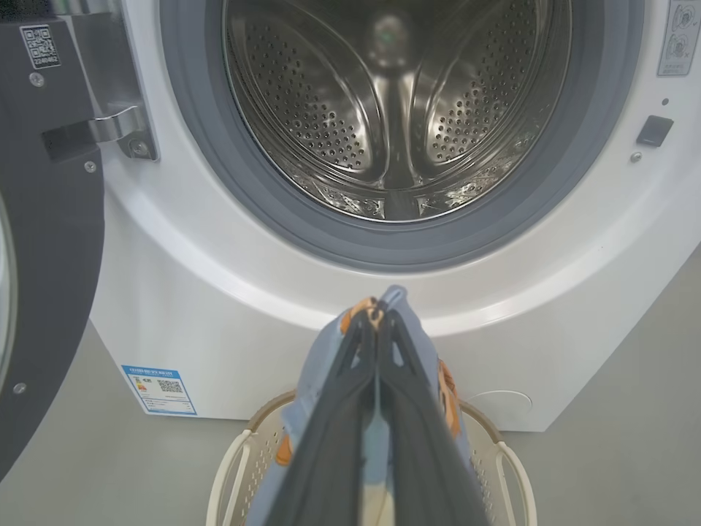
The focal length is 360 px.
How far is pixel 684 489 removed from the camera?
18.27 inches

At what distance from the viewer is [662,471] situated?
48.3 centimetres

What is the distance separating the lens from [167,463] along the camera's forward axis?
0.473m

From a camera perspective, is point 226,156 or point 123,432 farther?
point 123,432

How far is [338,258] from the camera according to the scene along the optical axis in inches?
13.36

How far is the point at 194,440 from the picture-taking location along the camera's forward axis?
49.6cm

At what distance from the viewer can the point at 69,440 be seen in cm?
48.4

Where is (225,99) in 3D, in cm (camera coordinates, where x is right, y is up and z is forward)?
(-8.8, 11.6, 26.0)

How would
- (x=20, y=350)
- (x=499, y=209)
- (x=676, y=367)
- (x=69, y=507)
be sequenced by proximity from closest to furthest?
1. (x=20, y=350)
2. (x=499, y=209)
3. (x=69, y=507)
4. (x=676, y=367)

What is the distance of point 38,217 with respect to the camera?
0.665ft

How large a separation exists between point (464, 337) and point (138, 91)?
35.2 cm

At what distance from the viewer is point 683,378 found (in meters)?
0.613

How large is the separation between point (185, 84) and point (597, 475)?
2.189 ft

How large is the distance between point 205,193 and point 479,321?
0.286 m

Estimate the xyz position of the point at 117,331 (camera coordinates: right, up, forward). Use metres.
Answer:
(-0.237, -0.070, 0.390)

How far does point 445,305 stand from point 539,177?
15.7cm

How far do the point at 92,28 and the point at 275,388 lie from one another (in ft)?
1.232

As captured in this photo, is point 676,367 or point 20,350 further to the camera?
point 676,367

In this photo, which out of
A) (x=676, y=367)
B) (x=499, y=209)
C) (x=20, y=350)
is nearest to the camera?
(x=20, y=350)

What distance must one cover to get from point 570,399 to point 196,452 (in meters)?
0.501

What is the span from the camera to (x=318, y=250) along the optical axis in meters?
0.333

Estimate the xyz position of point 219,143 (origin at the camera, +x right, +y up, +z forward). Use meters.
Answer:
(-0.095, 0.087, 0.269)
